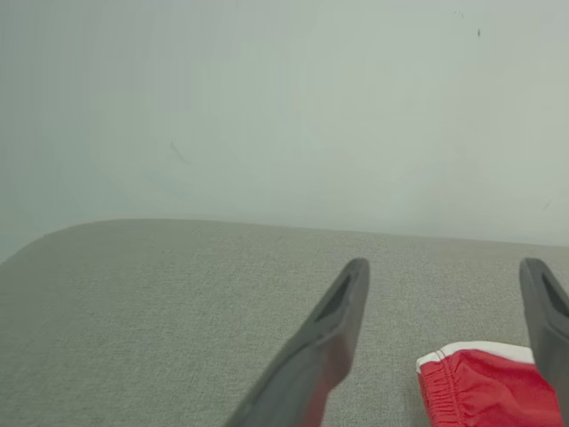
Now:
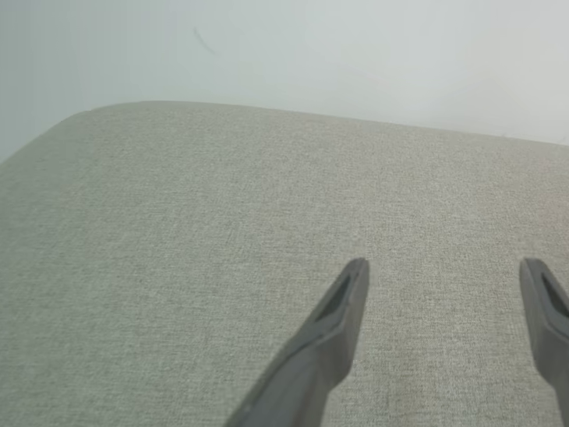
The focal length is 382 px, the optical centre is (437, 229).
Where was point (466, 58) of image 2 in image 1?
[435, 165]
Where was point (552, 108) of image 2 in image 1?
[517, 206]
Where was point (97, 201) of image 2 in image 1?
[62, 337]
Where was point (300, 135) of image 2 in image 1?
[273, 252]
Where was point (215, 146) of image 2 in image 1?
[187, 268]
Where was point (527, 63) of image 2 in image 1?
[491, 167]
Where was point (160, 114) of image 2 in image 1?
[135, 233]
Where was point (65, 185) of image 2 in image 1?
[31, 318]
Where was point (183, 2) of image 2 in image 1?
[167, 120]
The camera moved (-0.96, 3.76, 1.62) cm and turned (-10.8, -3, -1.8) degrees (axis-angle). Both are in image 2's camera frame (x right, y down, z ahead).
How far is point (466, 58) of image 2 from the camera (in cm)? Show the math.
In image 1: (435, 165)
Lens distortion: small
With the camera's turn undone = (435, 165) rotated by (10.8, 3, 1.8) degrees = (459, 88)
Parallax in y = 88 - 58 = 30 px
Pixels from centre = 88 - 229 = -141 px
Depth = (focal length * move down - pixels from centre * move ahead) / parallax = (382 * 3.76 - (-141) * 1.62) / 30 = (1436.32 - (-228.42)) / 30 = 1664.74 / 30 = 55.5 cm
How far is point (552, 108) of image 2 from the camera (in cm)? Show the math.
In image 1: (517, 206)
Lens distortion: small
With the camera's turn undone = (517, 206) rotated by (10.8, 3, 1.8) degrees = (543, 134)
Parallax in y = 134 - 108 = 26 px
Pixels from centre = 134 - 229 = -95 px
Depth = (focal length * move down - pixels from centre * move ahead) / parallax = (382 * 3.76 - (-95) * 1.62) / 26 = (1436.32 - (-153.9)) / 26 = 1590.22 / 26 = 61.2 cm
